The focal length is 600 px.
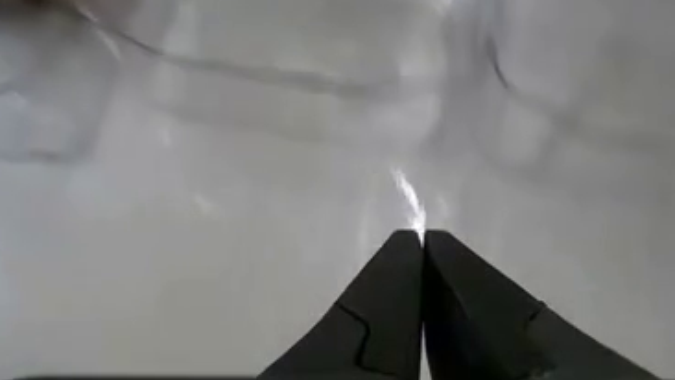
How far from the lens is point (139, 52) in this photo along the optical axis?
473mm

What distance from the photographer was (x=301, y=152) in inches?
17.33

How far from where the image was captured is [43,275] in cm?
40.4

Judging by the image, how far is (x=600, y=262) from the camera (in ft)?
1.331

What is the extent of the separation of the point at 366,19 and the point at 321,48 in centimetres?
4.7

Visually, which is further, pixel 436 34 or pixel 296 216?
pixel 436 34

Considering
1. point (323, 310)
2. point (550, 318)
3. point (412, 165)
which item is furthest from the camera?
point (412, 165)

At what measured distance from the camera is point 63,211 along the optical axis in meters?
0.422

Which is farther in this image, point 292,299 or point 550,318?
point 292,299

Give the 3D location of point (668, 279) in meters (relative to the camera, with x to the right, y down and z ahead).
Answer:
(0.228, 0.062, 0.401)

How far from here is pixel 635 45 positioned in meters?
0.480

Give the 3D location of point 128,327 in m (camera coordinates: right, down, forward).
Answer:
(-0.133, 0.087, 0.392)

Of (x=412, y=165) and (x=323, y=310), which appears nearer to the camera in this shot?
(x=323, y=310)

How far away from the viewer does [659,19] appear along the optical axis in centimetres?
49.1

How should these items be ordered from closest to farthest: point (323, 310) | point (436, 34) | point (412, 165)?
1. point (323, 310)
2. point (412, 165)
3. point (436, 34)

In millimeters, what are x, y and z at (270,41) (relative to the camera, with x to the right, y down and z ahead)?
(-54, -120, 479)

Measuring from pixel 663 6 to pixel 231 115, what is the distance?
381 millimetres

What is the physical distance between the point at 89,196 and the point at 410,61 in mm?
259

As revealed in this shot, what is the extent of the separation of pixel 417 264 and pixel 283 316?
0.317 meters

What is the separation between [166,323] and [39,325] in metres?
0.080

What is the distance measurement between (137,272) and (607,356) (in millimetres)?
380

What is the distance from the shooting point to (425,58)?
0.473m

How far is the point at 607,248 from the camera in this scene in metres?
0.410
